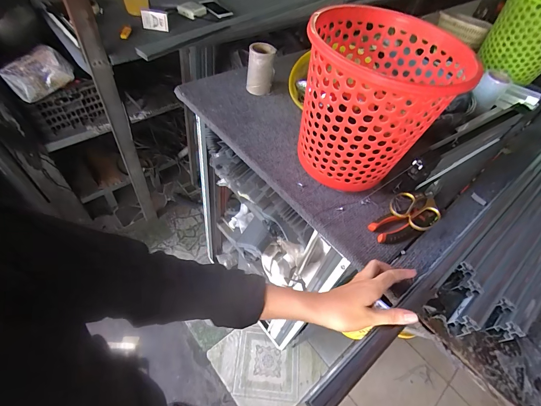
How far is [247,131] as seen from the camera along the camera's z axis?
24.39 inches

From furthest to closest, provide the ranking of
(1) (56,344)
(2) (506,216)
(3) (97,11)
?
(3) (97,11), (2) (506,216), (1) (56,344)

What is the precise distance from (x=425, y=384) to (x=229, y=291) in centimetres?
139.7

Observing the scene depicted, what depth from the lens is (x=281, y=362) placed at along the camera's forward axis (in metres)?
1.30

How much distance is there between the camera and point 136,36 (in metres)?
0.95

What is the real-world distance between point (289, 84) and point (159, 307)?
1.839ft

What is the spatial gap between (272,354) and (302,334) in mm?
256

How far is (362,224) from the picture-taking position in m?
0.52

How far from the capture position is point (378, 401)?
1.24 m

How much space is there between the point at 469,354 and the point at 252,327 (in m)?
1.06

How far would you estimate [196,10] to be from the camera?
109.9 centimetres

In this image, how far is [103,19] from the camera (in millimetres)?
917

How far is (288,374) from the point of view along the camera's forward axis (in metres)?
1.28

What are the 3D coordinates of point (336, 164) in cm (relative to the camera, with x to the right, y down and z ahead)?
(11.4, -6.6, 49.3)

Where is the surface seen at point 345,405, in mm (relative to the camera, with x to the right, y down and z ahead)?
(323, 873, 1233)

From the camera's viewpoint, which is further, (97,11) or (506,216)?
(97,11)

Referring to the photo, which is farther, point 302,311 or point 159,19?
point 159,19

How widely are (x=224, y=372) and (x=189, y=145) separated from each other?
1.11 m

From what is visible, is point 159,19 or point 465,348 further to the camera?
point 159,19

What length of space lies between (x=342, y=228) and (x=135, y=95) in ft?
3.69

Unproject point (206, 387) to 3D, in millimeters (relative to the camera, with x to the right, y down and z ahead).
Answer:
(-267, 768, 1194)

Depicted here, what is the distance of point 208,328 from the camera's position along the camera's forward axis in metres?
1.30

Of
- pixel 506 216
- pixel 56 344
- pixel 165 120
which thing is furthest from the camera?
pixel 165 120
